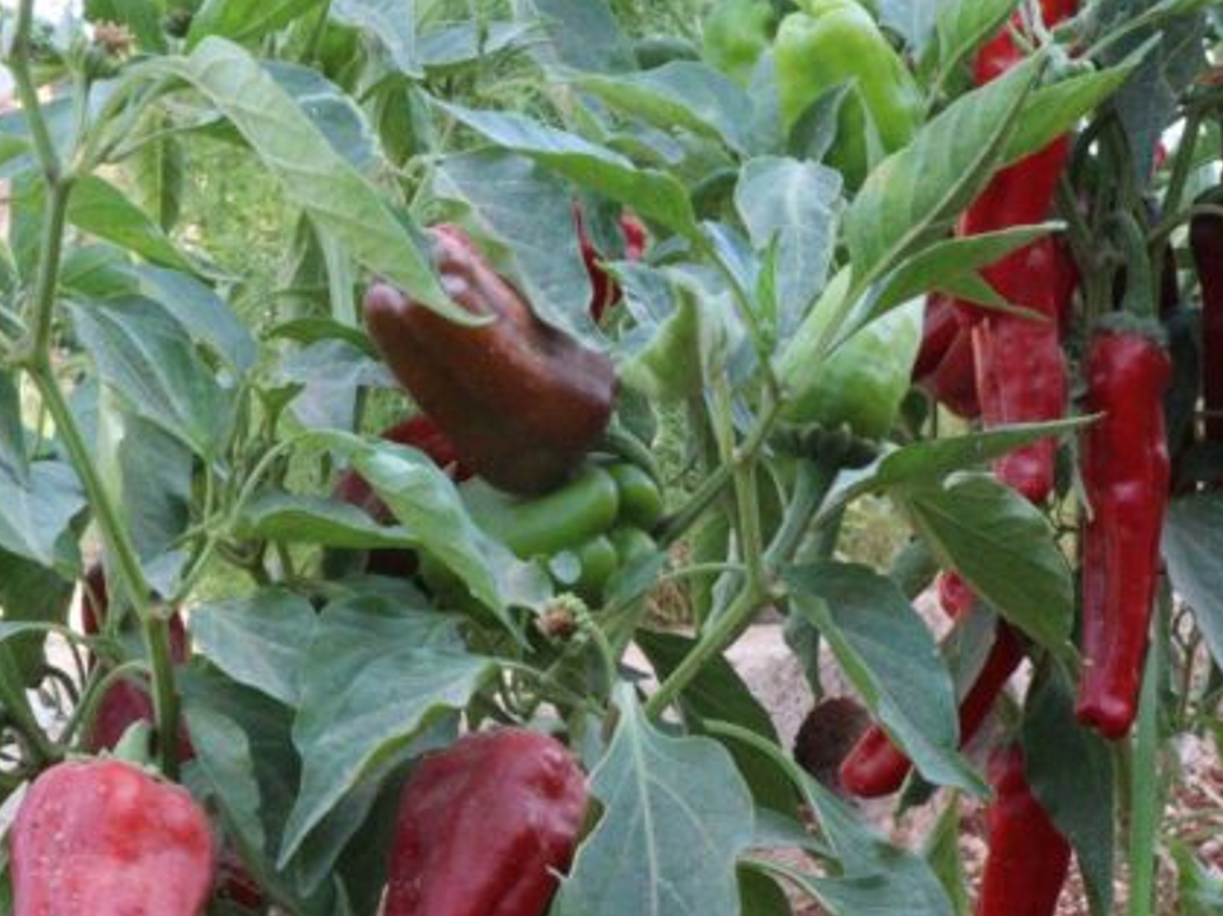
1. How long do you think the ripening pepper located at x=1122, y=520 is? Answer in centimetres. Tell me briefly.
Around 14 centimeters long.
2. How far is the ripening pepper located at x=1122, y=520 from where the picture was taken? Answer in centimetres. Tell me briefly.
123 centimeters or so.
